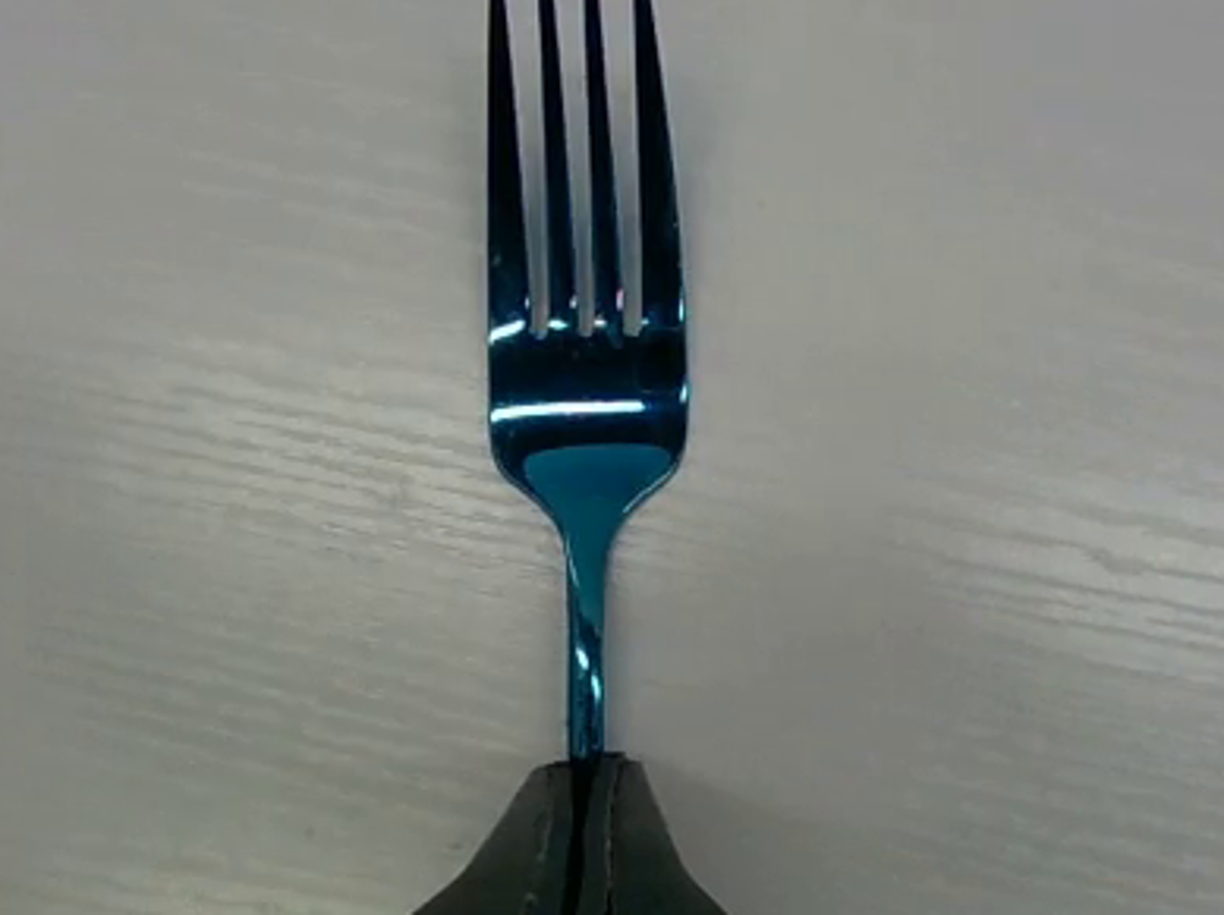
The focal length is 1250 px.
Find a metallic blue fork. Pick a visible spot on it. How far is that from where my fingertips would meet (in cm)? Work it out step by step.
Where the fingertips would meet: at (591, 795), depth ≈ 14.9 cm
Metallic blue fork: at (583, 397), depth ≈ 14.1 cm
Forward = object depth − fingertip depth = 14.1 − 14.9 = -0.8 cm
Right of the fingertips ≈ -0.1 cm
Down from the fingertips ≈ -4.6 cm
Total distance = √(forward² + right² + down²) = √((-0.8)² + (-0.1)² + (-4.6)²) = 4.7 cm
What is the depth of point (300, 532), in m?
0.15
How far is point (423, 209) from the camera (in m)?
0.15
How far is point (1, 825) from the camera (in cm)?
15.3
